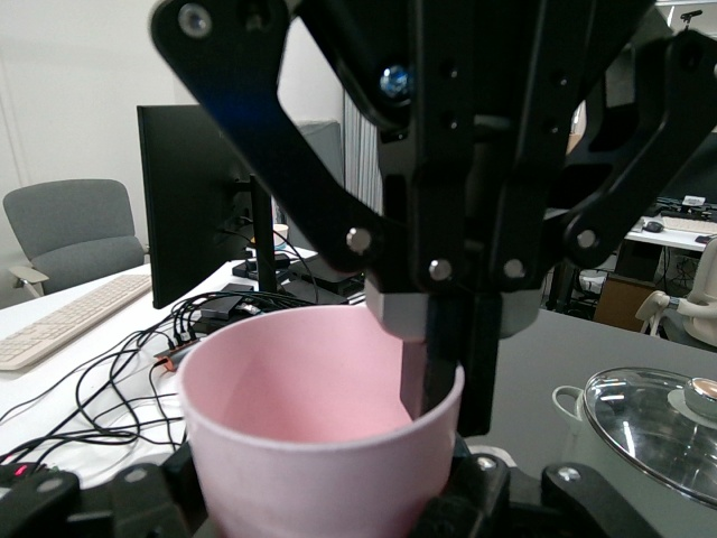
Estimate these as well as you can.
Length of the straight line joining pixel 109,435 and the cup near 303,450? No need to be exact.
Answer: I'd say 70 cm.
How far away does the cup near 303,450 sit from the point where this was shot? No need to be exact.
Answer: Roughly 9 cm from the viewpoint.
Where along the depth axis is pixel 370,373, counting from the camera? No need to be exact.
Answer: 15 cm.
Say how far pixel 158,137 is from pixel 524,494. No need to be exact.
Answer: approx 68 cm
